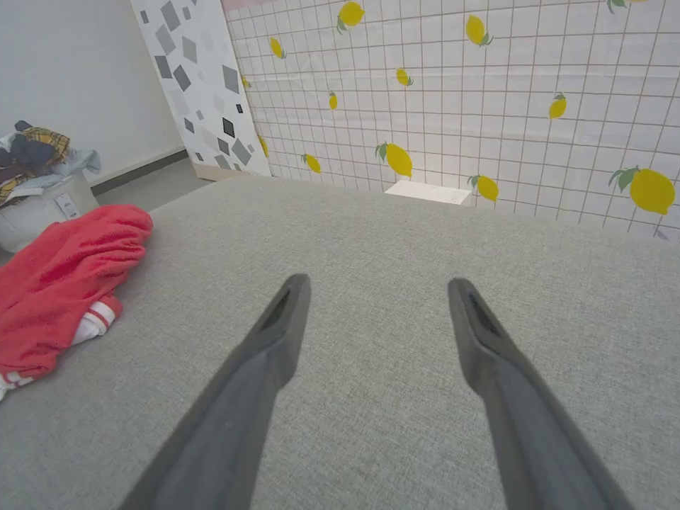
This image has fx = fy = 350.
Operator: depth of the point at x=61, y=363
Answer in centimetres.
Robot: Roughly 28.0 cm.
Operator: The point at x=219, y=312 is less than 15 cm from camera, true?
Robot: nope
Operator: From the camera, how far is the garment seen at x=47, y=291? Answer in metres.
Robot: It's roughly 0.285 m from the lens.
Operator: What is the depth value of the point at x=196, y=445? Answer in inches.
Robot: It's roughly 2.4 in from the lens.
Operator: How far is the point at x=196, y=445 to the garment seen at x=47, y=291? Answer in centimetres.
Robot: Just about 30.5 cm.
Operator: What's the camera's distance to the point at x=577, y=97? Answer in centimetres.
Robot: The depth is 65.1 cm.
